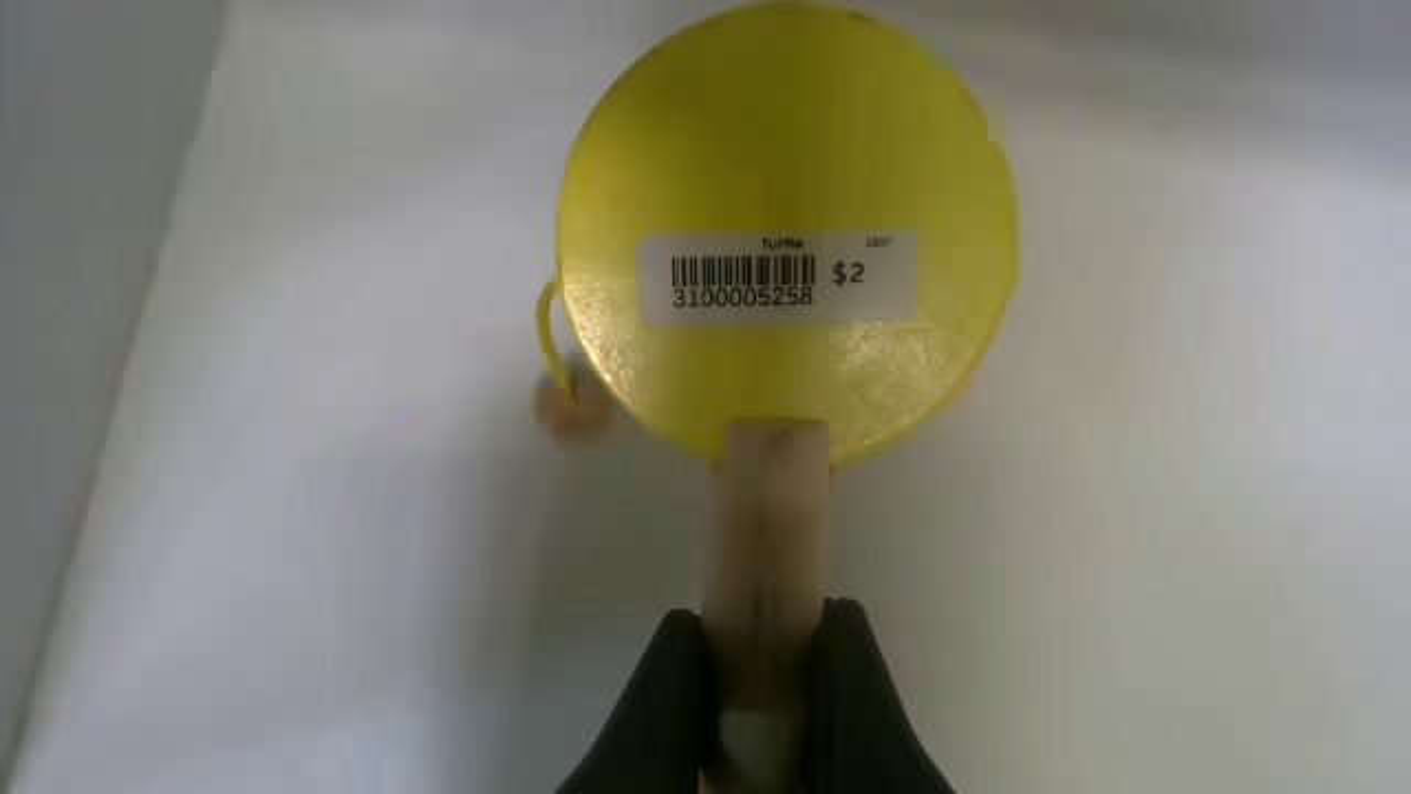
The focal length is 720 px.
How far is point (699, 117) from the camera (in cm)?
8.5
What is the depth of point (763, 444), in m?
0.09
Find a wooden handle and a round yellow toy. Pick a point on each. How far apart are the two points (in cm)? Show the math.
Wooden handle: pixel (766, 572), depth ≈ 8.5 cm
Round yellow toy: pixel (790, 223), depth ≈ 8.5 cm
Gap across the image ≈ 4.1 cm
Depth gap = 8.5 − 8.5 = 0.0 cm
Distance = √(gap across the image² + depth gap²) = √(4.1² + 0.0²) = 4.1 cm
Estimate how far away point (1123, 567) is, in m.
0.13
